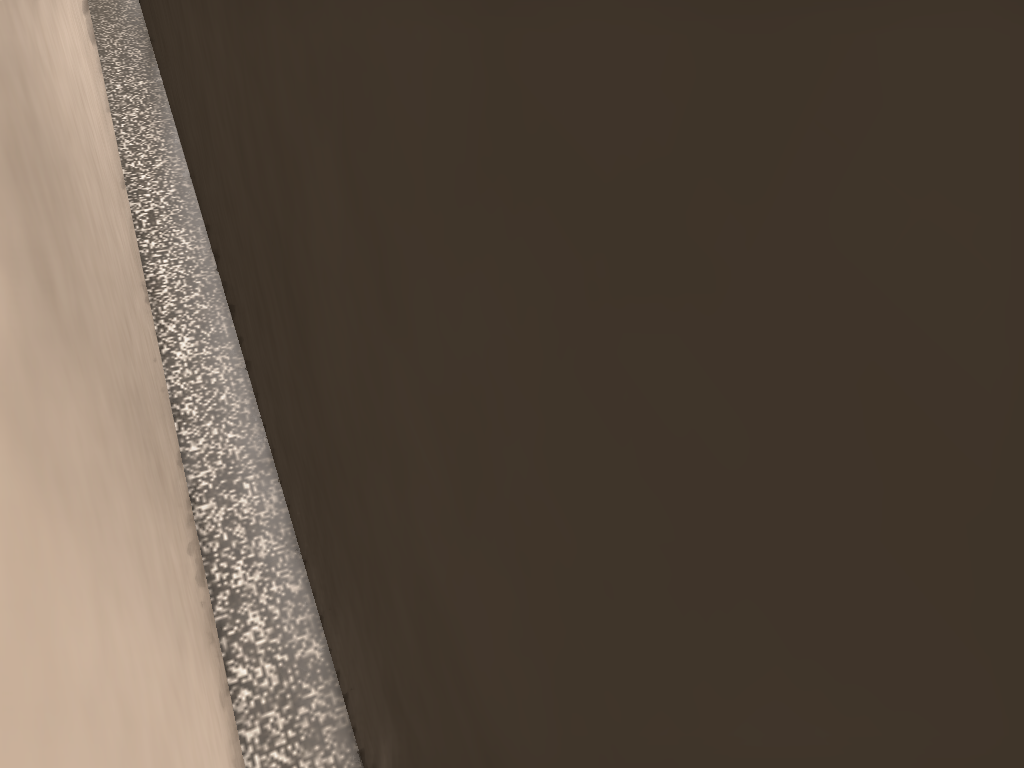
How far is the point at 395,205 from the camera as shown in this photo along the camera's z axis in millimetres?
377

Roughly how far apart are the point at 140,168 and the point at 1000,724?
110.99 inches

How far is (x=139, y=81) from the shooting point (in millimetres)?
2833

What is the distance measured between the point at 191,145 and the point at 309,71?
173.5 cm

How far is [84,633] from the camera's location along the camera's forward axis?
1.376 ft

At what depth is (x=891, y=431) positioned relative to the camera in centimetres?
13.1

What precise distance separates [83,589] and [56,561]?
55 mm

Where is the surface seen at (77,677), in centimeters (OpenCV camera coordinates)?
(-22.3, 15.1, 38.2)

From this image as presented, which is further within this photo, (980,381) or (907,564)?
(907,564)

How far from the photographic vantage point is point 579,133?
20.2 centimetres

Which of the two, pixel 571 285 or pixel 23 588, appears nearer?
pixel 571 285

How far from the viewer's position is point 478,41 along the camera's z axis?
0.247m

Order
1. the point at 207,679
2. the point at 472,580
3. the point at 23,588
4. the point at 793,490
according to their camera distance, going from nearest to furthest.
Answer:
the point at 793,490
the point at 23,588
the point at 472,580
the point at 207,679

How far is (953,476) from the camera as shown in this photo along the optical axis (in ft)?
0.399

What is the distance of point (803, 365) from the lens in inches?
5.76

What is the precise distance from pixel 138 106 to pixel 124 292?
1802 mm

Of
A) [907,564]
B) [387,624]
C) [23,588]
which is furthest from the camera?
[387,624]

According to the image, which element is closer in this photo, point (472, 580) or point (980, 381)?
point (980, 381)

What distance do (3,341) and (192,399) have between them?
5.242ft

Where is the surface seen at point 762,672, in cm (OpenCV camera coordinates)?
(6.1, 7.0, 18.1)

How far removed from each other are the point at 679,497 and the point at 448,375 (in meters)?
0.182

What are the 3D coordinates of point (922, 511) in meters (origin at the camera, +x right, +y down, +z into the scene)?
(0.071, 0.022, 0.129)

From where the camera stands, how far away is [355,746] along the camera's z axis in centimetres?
142.5
